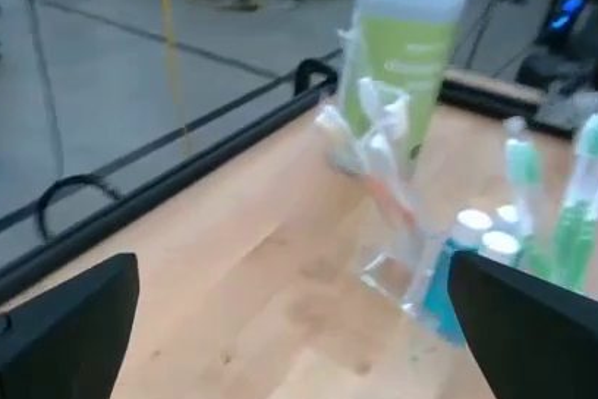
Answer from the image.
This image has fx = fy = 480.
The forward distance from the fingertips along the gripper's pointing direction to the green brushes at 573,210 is 20.3 centimetres.
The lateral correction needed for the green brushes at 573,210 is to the right.
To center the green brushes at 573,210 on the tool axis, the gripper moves 21.4 centimetres to the right and 7.2 centimetres down.
